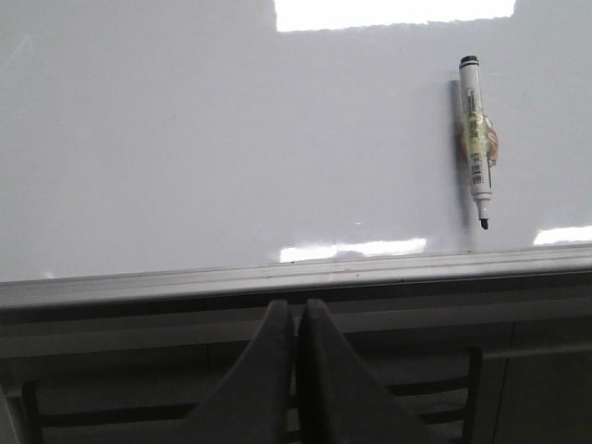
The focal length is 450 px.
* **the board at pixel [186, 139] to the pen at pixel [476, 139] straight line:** 22 centimeters
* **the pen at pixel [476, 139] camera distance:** 34 centimeters
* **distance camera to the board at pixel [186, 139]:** 35 centimeters
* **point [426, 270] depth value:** 34 centimeters
